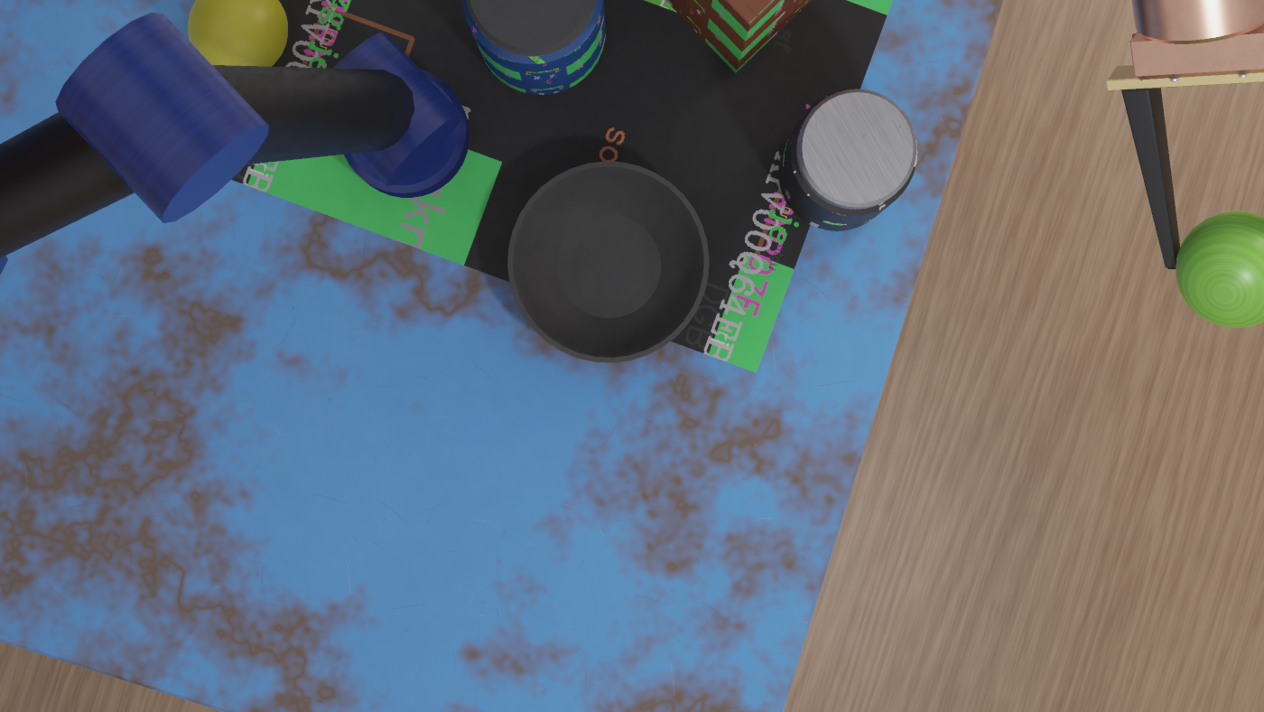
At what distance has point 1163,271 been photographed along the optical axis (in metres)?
2.041

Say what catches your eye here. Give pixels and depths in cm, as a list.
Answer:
- bowl [608,262]: 128.8 cm
- jar [847,159]: 116.7 cm

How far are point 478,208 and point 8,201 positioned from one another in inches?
16.83

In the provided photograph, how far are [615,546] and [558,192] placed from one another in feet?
0.683

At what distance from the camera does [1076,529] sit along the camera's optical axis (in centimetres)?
203.5

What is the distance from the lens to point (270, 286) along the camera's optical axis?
129.2cm

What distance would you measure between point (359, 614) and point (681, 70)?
0.368m

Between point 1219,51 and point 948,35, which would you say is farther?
point 948,35

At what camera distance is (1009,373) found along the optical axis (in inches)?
80.27

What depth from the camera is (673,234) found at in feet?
4.193

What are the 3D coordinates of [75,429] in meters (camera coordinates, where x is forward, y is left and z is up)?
(1.290, 0.325, -0.043)

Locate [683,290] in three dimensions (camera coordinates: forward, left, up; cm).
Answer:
(127.2, -3.0, 3.8)

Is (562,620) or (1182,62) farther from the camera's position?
(562,620)

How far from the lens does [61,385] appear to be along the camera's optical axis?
1.291 m

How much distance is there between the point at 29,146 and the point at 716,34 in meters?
0.470

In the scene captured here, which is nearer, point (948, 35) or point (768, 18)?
point (768, 18)

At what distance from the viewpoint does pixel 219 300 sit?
129.2 centimetres

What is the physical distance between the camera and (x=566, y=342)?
1.260m
